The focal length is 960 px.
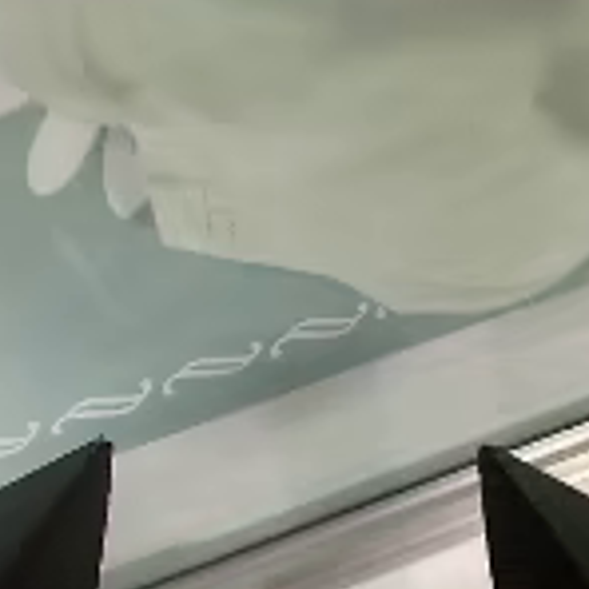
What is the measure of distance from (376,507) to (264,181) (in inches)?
5.18

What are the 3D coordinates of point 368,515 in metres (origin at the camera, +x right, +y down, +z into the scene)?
(0.026, 0.079, 0.337)

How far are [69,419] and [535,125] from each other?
16.5cm

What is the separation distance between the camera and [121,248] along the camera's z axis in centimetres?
26.8

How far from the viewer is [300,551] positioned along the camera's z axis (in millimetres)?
338

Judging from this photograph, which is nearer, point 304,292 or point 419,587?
point 304,292

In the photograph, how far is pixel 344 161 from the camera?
0.278 meters

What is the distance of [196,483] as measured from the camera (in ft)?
1.023

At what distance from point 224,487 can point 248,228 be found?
92 mm

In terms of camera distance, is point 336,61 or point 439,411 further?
point 439,411

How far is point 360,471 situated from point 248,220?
0.105 meters

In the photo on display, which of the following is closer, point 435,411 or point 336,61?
point 336,61

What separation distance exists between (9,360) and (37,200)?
0.049m

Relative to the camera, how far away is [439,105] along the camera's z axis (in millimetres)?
278

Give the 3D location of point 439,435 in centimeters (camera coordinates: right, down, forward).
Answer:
(5.1, 5.0, 33.4)

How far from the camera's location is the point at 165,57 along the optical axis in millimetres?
250

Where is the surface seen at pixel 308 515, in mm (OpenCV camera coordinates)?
(5, 77, 332)

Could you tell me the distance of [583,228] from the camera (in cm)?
31.2

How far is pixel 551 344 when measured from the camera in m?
0.331

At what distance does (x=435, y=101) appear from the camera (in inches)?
10.91

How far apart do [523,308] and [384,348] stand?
1.98 inches
